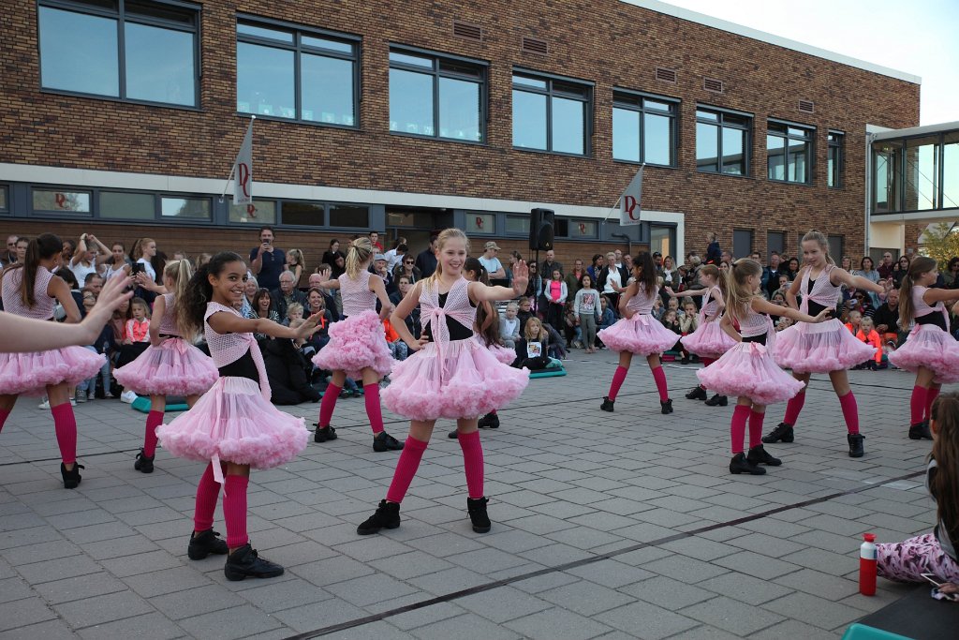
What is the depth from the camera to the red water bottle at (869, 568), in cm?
430.5
